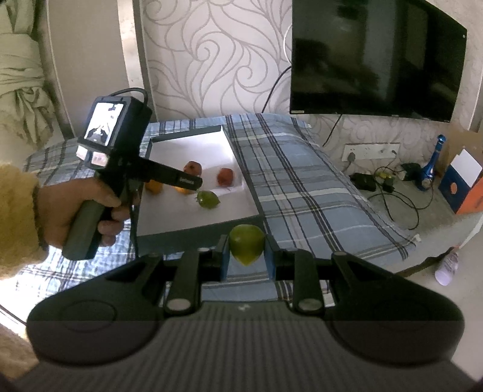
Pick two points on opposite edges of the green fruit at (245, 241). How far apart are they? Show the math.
Physical size ≈ 2.5 cm
Edge pixels: (232, 228), (259, 255)
Size in pixels = √((259 − 232)² + (255 − 228)²) = 38 px
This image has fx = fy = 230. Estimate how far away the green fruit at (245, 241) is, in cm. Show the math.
Depth = focal length × physical size / size in pixels = 230 × 2.5 / 38 = 15.1 cm
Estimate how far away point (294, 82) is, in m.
0.63
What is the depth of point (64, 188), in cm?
16.8
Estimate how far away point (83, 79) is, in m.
0.54
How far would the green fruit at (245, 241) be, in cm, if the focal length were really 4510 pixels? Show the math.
Depth = focal length × physical size / size in pixels = 4510 × 2.5 / 38 = 296.7 cm
